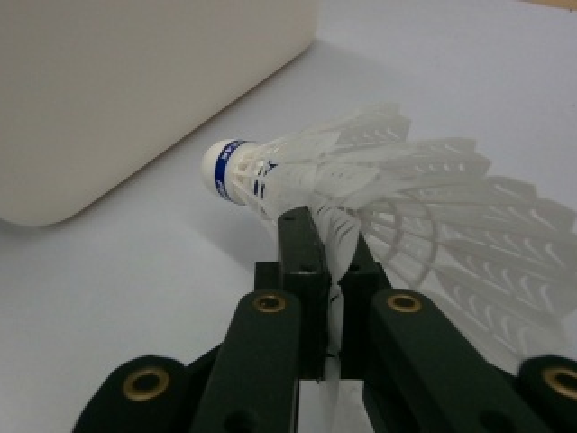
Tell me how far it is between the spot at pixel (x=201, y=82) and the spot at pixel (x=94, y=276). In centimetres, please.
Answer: 11.7 centimetres
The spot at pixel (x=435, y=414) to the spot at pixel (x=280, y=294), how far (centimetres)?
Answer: 3.4 centimetres
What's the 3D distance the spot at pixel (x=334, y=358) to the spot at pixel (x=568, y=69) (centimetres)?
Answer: 25.6 centimetres
